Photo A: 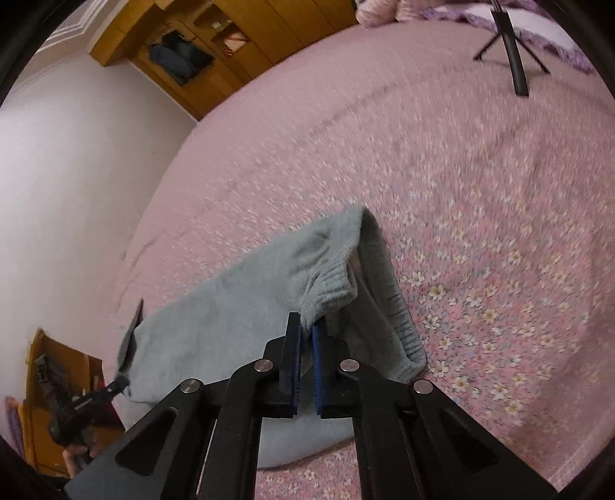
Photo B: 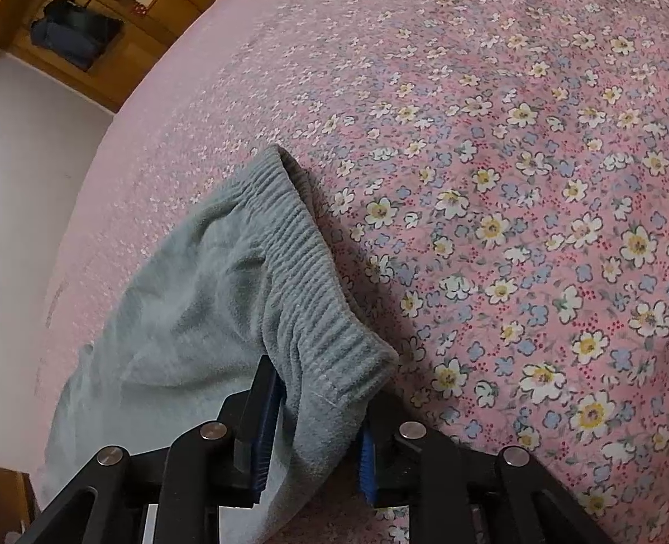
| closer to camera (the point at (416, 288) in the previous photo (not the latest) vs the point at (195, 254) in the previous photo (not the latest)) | the point at (416, 288) in the previous photo (not the latest) |
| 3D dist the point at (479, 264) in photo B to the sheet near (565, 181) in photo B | 4.0 cm |
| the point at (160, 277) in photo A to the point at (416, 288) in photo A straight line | 43.1 cm |
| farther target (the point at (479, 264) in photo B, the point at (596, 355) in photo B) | the point at (479, 264) in photo B |
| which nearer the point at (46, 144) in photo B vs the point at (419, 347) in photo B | the point at (419, 347) in photo B |
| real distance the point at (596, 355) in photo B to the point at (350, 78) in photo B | 17.7 cm |
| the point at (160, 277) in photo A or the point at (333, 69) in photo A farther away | the point at (333, 69) in photo A |
